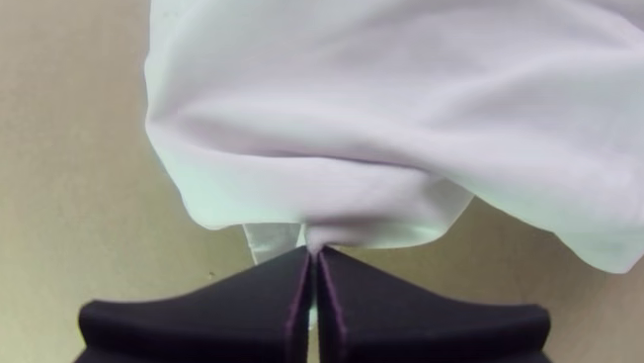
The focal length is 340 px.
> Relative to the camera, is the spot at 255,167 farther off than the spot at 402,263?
nope
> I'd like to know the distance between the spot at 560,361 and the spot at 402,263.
~162 millimeters
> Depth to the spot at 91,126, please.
~168 millimeters
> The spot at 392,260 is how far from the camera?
~174 millimeters
